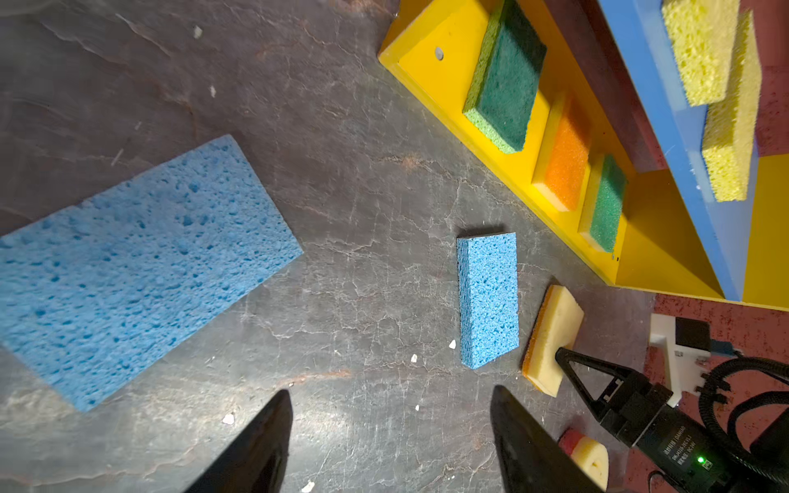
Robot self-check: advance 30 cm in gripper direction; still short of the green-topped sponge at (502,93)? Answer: no
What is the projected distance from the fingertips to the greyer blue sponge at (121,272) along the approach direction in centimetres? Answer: 5.2
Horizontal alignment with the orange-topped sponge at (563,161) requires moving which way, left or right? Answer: right
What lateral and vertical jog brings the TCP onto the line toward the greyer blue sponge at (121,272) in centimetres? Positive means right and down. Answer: -12.6, -1.8
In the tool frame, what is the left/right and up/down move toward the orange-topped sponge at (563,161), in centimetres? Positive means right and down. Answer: +20.0, -2.5
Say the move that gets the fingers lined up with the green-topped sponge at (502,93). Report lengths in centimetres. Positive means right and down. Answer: +10.5, -9.0
